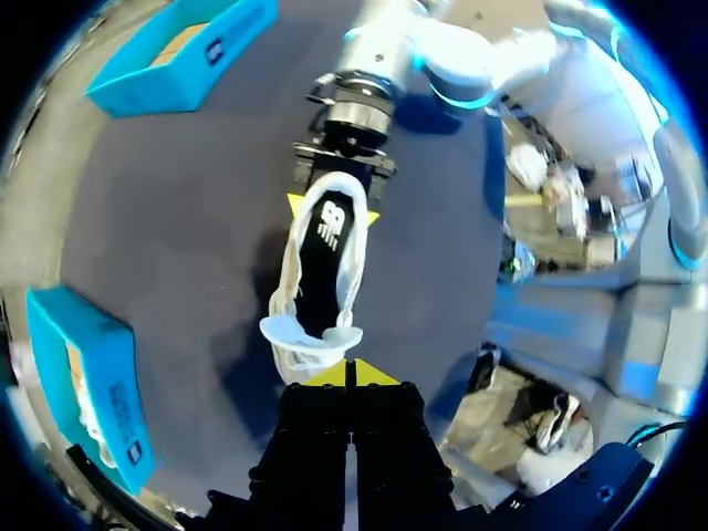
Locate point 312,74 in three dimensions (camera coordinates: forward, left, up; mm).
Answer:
(327, 76, 376)

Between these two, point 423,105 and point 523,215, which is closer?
point 423,105

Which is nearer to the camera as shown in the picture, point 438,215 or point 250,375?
point 250,375

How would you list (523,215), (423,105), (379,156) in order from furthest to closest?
(523,215) > (423,105) > (379,156)

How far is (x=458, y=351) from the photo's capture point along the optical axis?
385 millimetres

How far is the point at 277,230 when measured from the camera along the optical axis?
0.321 metres

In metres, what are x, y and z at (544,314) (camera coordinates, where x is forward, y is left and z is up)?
(0.484, -0.542, -0.124)

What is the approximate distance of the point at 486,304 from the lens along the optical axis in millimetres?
397

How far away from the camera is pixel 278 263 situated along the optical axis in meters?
0.322

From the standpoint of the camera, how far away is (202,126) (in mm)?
289

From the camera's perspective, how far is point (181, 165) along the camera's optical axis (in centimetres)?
28.4

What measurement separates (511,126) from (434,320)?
210.5cm

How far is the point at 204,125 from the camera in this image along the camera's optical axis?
289mm

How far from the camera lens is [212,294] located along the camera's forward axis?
301 millimetres

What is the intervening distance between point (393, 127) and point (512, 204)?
1517 millimetres

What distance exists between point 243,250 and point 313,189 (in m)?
0.148

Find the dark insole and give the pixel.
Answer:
(331,259)

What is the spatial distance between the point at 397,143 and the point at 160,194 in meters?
0.417
